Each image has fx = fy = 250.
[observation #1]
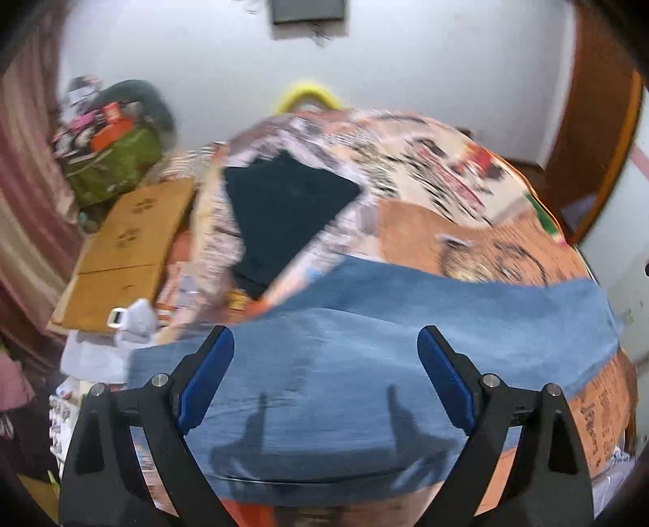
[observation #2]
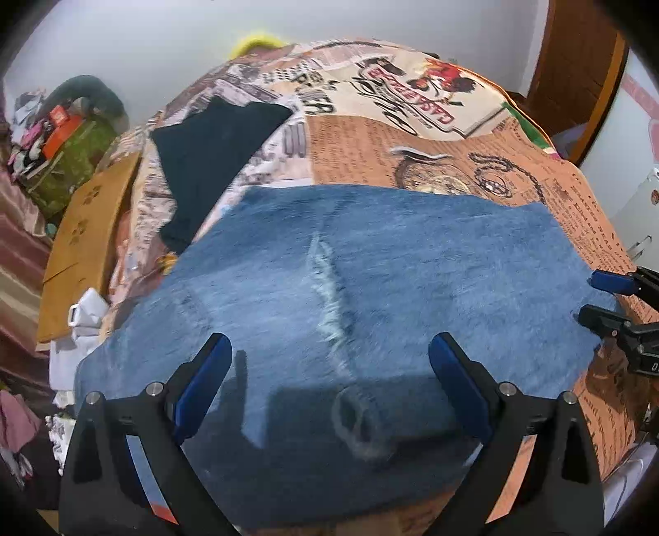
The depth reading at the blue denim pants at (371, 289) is 15.4 centimetres.
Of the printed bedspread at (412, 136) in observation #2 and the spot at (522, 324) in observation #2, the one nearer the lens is the spot at (522, 324) in observation #2.
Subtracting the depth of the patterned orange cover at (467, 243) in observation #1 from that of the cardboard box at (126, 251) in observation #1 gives 7.1 centimetres.
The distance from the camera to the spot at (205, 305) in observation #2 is 15.5 centimetres.
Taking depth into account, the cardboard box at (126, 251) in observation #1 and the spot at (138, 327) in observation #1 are 24.2 centimetres apart.
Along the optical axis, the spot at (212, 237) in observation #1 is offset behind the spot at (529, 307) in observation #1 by 19.1 centimetres.
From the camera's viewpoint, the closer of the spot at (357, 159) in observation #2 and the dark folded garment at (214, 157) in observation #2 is the spot at (357, 159) in observation #2.
